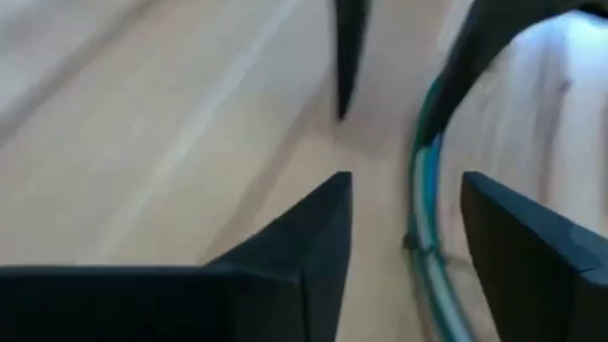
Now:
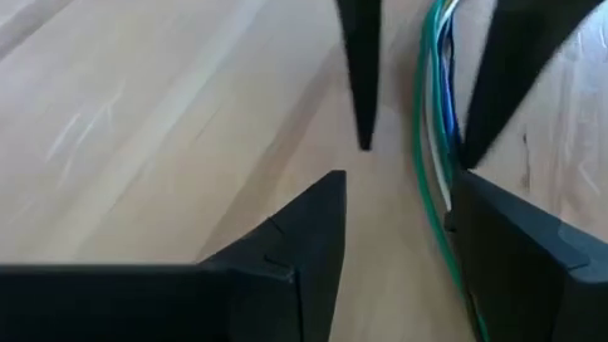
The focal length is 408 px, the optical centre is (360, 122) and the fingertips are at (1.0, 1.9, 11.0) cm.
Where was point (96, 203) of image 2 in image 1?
[122, 217]
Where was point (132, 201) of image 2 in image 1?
[150, 216]
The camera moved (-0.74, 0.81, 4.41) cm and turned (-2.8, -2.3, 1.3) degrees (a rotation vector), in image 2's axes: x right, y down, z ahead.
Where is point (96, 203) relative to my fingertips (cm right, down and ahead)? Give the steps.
Same point in image 1: (122, 217)
Lens distortion: small
Corrected for the turn = (122, 217) rotated by (2.8, 2.3, -1.3) degrees = (148, 199)
Disparity in x = 148 - 96 = 52 px
Pixels from centre = 148 - 360 = -212 px
Depth = (focal length × move right - pixels from centre × move ahead) / disparity = (408 × (-0.74) - (-212) × 4.41) / 52 = (-301.92 - (-934.92)) / 52 = 633 / 52 = 12.2 cm
Right of the camera = (x - centre x) × depth / focal length = (96 - 360) × 12.2 / 408 = -7.9 cm
Down from the camera = (y - centre y) × depth / focal length = (203 - 122) × 12.2 / 408 = 2.4 cm
Offset = (right, down, depth) - fingertips = (-7.9, 2.4, 12.2) - (1.0, 1.9, 11.0) = (-8.9, 0.5, 1.2) cm
Between the fingers? no
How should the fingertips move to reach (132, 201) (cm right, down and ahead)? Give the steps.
Same point in image 1: (150, 216)
Lens distortion: small
Corrected for the turn = (150, 216) rotated by (2.8, 2.3, -1.3) degrees = (174, 198)
Disparity in x = 174 - 132 = 42 px
Pixels from centre = 174 - 360 = -186 px
Depth = (focal length × move right - pixels from centre × move ahead) / disparity = (408 × (-0.74) - (-186) × 4.41) / 42 = (-301.92 - (-820.26)) / 42 = 518.34 / 42 = 12.3 cm
Right of the camera = (x - centre x) × depth / focal length = (132 - 360) × 12.3 / 408 = -6.9 cm
Down from the camera = (y - centre y) × depth / focal length = (201 - 122) × 12.3 / 408 = 2.4 cm
Offset = (right, down, depth) - fingertips = (-6.9, 2.4, 12.3) - (1.0, 1.9, 11.0) = (-7.9, 0.5, 1.3) cm
Between the fingers? no
